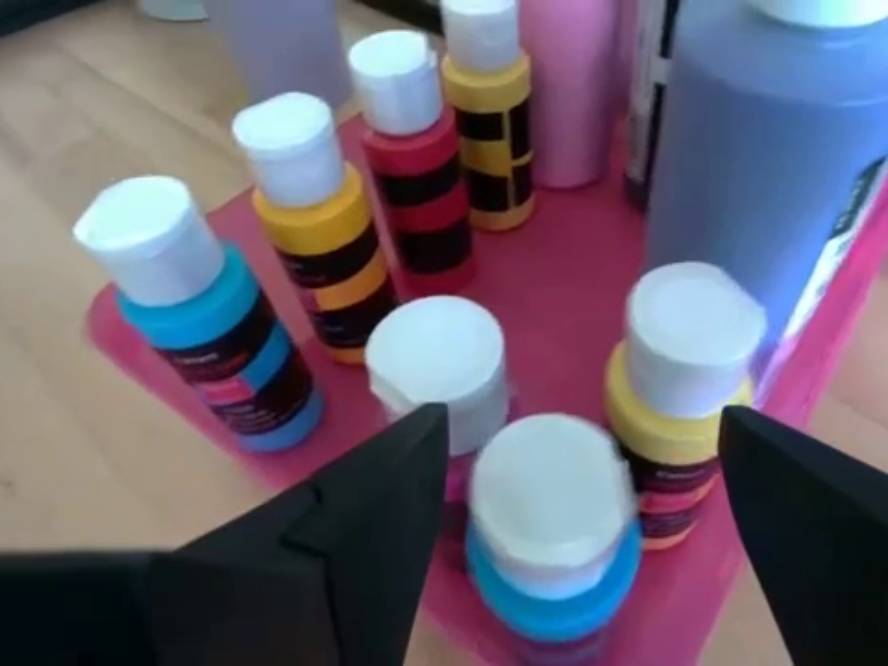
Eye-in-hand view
The left-right offset of the blue bottle at x=805, y=74 with respect to the end effector is 3.7 cm right.
For the arm to point straight at the blue bottle at x=805, y=74, its up/down shift in the gripper's own frame is 6.0 cm up.
